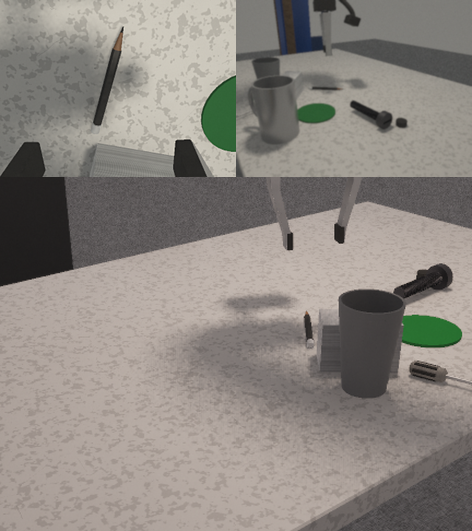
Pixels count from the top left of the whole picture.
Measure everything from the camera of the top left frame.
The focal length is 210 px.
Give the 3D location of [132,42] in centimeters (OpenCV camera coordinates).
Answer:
(1.4, -4.3, 19.3)

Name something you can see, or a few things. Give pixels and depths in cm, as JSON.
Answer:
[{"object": "pencil", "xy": [107, 84], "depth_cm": 19.9}]

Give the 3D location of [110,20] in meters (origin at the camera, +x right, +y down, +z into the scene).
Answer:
(-0.007, -0.060, 0.185)

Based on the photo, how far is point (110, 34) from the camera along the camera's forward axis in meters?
0.190

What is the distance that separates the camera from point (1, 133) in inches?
8.96

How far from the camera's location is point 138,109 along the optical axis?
0.720 feet

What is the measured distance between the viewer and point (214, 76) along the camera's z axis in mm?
207

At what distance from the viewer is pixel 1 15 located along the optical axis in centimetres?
18.3

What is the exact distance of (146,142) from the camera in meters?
0.235

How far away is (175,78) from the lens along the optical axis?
8.14 inches

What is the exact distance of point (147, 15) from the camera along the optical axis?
184mm
